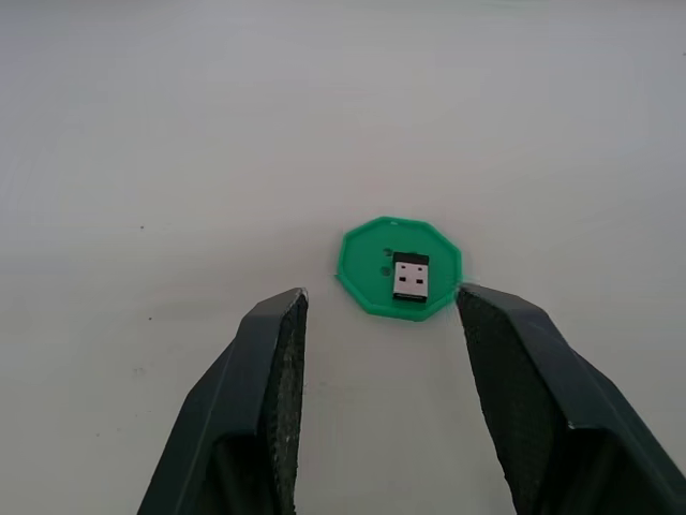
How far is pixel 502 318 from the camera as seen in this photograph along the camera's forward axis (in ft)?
0.246

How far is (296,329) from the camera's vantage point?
0.082 metres

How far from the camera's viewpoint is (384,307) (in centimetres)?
14.5

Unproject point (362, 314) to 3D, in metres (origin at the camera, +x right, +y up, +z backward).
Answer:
(0.006, -0.021, -0.152)

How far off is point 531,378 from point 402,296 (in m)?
0.082

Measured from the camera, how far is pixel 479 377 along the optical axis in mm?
87

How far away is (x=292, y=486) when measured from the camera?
7.5 cm

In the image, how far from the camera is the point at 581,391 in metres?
0.060

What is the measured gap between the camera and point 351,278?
0.156 metres

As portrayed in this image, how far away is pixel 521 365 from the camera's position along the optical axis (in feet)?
0.221

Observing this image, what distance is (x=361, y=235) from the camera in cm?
17.1

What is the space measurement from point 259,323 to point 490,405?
0.046 m

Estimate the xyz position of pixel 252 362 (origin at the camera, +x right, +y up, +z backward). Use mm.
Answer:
(-15, -17, -66)

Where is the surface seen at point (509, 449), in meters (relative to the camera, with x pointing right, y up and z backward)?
(0.028, -0.033, -0.072)
